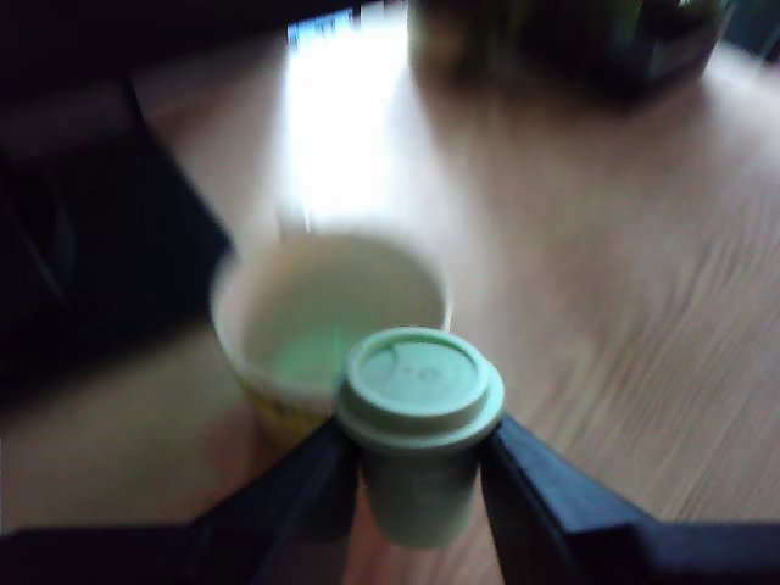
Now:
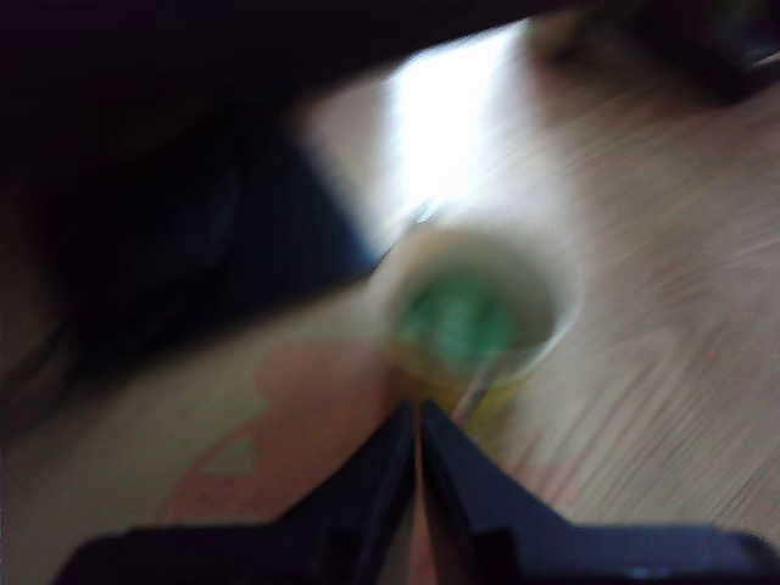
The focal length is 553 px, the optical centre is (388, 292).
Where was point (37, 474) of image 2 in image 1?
out of view
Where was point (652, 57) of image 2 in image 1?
[547, 72]
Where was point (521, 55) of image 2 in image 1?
[415, 75]
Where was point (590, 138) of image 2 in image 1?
[488, 149]
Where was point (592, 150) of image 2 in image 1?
[491, 160]
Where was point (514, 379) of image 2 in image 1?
hidden
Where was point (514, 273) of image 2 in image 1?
[394, 278]
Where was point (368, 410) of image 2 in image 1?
[234, 458]
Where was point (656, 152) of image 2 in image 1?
[556, 160]
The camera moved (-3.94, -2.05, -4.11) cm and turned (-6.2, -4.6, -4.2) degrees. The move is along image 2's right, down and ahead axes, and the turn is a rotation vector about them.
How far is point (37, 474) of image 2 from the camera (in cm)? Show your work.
Same point in image 1: out of view, so can't triangulate
Estimated depth ≈ 26.4 cm
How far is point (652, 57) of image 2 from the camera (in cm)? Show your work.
Same point in image 1: (547, 72)
Lens distortion: small
Corrected for the turn = (547, 72) rotated by (6.2, 4.6, 4.2) degrees = (625, 7)
Disparity in y = 7 − 57 = -50 px
Pixels from centre = 7 − 292 = -285 px
Depth = (focal length × move down − pixels from centre × move ahead) ÷ disparity = (553 × (-2.05) − (-285) × (-4.11)) ÷ (-50) = (-1133.65 − 1171.35) ÷ (-50) = -2305 ÷ (-50) = 46.1 cm
